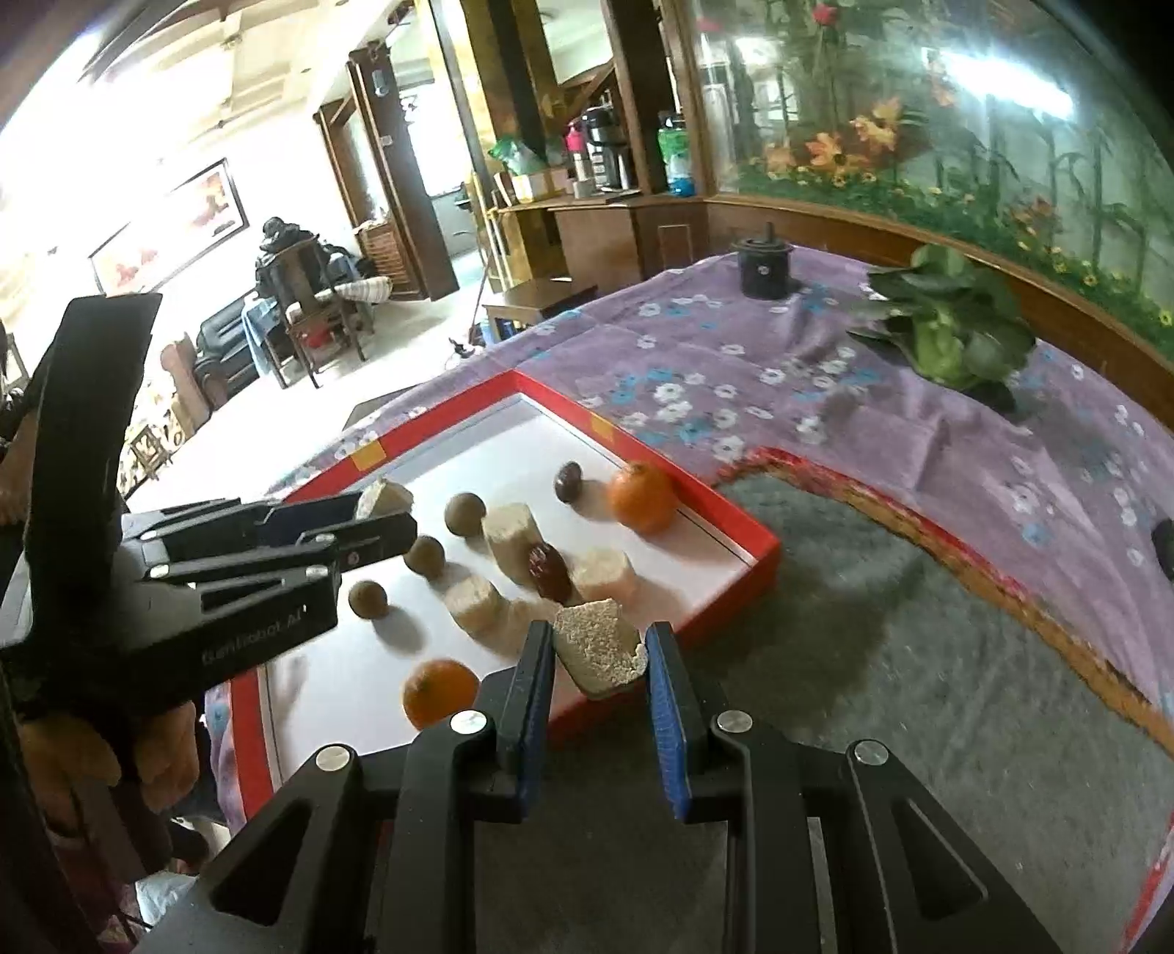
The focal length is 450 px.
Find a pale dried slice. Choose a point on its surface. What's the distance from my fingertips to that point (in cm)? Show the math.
Where the fingertips would meet: pixel (595, 647), depth ~ 12.9 cm
Pale dried slice: pixel (601, 650), depth ~ 11.2 cm
Ahead = object depth - fingertip depth = 11.2 - 12.9 = -1.7 cm
Right of the fingertips ~ 0.1 cm
Down from the fingertips ~ -0.4 cm
Straight-line distance = sqrt(ahead**2 + right**2 + down**2) = sqrt((-1.7)**2 + 0.1**2 + (-0.4)**2) = 1.7 cm
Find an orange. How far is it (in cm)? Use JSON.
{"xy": [442, 687], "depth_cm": 15.9}
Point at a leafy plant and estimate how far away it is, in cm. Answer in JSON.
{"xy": [952, 316], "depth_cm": 23.7}
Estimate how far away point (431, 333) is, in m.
2.65
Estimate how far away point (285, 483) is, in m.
0.34
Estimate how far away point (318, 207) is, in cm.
297.9
